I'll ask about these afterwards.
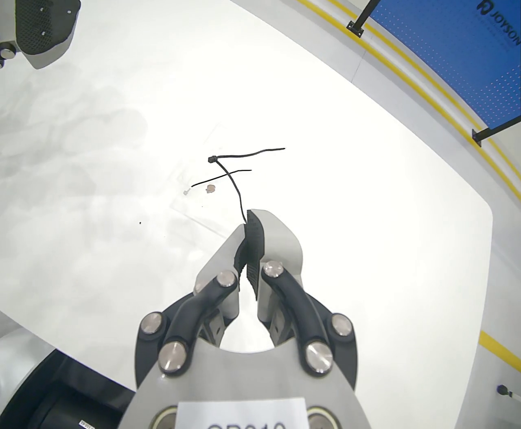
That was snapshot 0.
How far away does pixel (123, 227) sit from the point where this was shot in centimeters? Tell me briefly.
22.3 cm, roughly.
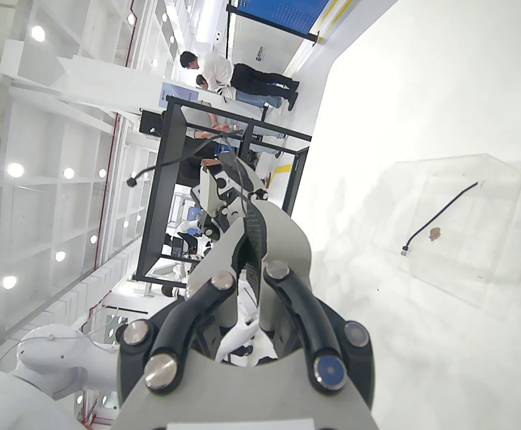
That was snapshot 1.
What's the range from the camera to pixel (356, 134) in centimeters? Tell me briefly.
38.2 cm from the camera.
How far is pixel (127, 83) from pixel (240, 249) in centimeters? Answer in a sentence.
I get 345.9 cm.
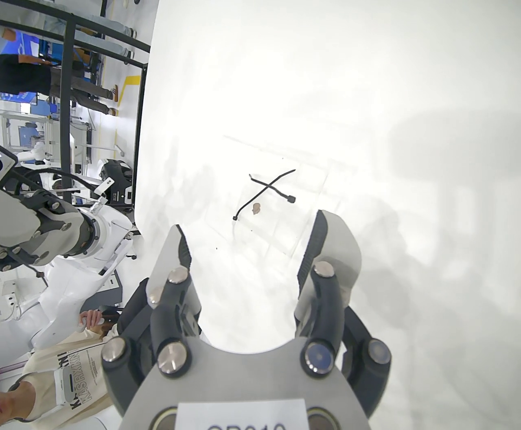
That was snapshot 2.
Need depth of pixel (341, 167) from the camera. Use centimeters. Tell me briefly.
15.1 cm.
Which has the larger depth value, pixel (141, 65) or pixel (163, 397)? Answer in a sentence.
The more distant is pixel (141, 65).
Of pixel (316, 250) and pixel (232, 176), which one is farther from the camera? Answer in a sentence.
Pixel (232, 176) is further away.
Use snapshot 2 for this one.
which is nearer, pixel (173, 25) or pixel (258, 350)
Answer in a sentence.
The closer one is pixel (258, 350).
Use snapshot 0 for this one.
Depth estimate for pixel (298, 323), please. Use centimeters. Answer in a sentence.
The camera is 6.3 cm from pixel (298, 323).
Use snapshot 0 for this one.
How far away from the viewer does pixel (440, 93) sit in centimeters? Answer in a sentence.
Pixel (440, 93) sits about 167.0 cm away.
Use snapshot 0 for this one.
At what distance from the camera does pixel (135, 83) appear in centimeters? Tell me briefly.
27.1 cm.
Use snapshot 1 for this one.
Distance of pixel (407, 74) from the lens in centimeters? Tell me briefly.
Approximately 28.6 cm.
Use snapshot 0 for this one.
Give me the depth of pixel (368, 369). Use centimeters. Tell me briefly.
Around 25.1 cm.
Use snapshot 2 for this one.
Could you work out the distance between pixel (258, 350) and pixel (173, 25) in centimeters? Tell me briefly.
approx 51.4 cm
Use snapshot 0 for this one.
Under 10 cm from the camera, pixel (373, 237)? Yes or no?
No
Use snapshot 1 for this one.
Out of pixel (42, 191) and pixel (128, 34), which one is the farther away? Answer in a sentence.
The more distant is pixel (128, 34).
